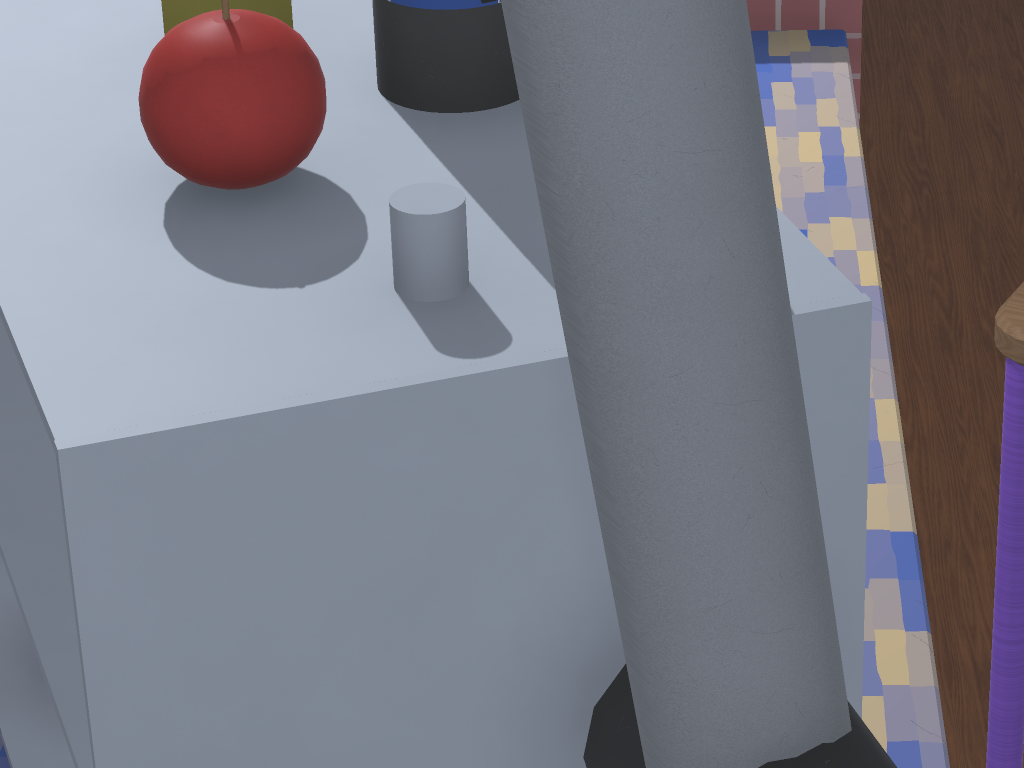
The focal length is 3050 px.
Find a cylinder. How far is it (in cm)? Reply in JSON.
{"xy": [429, 242], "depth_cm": 96.1}
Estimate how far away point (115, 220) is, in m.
1.03
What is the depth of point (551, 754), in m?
1.00
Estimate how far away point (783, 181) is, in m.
1.75
